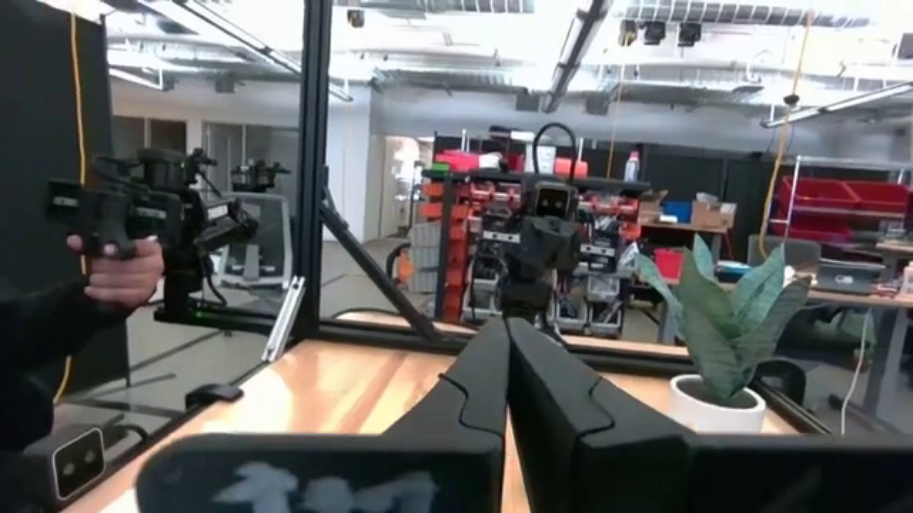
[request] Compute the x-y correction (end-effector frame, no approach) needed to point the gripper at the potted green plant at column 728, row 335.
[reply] Correction is 26 centimetres right and 18 centimetres down.
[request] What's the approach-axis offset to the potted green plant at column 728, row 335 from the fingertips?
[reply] Roughly 31 centimetres.
